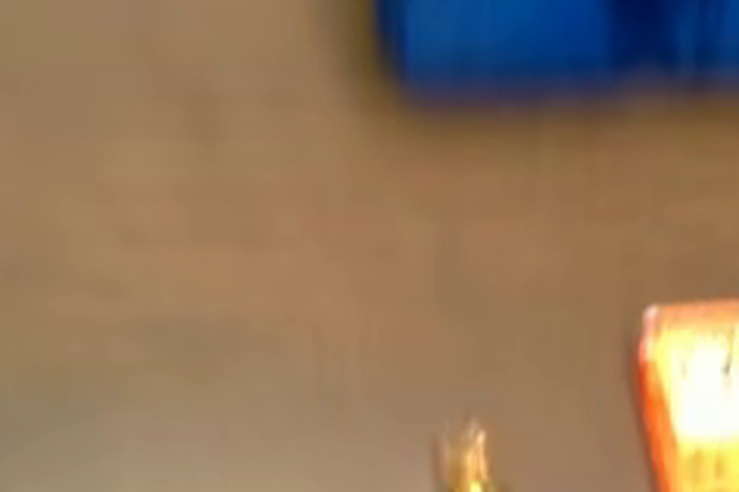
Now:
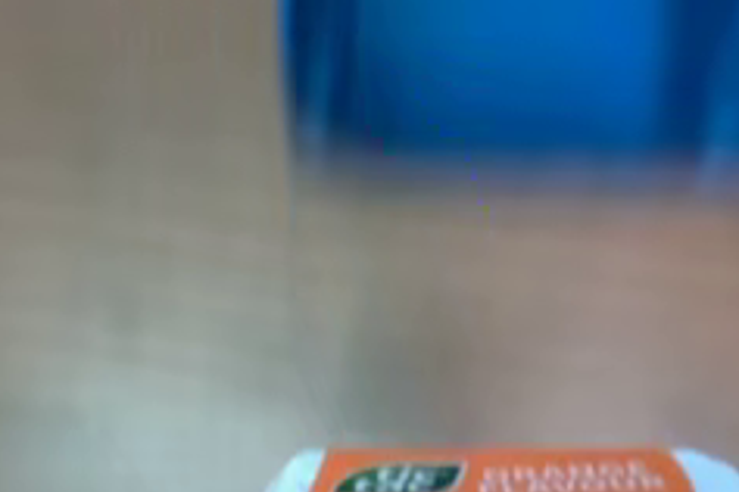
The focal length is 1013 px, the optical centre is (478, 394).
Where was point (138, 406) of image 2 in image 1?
[247, 299]
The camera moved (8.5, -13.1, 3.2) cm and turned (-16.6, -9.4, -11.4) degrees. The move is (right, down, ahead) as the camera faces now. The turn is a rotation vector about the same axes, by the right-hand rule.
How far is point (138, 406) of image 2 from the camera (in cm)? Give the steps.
Match in image 1: (247, 299)
Lens distortion: small
Without the rotation = (247, 299) rotated by (16.6, 9.4, 11.4) degrees = (461, -38)
Shift in y = -38 - 406 = -444 px
Pixels from centre = -38 - 394 = -432 px
Depth = (focal length * move down - pixels from centre * move ahead) / shift = (1013 * (-13.1) - (-432) * 3.2) / (-444) = (-13270.3 - (-1382.4)) / (-444) = -11887.9 / (-444) = 26.8 cm
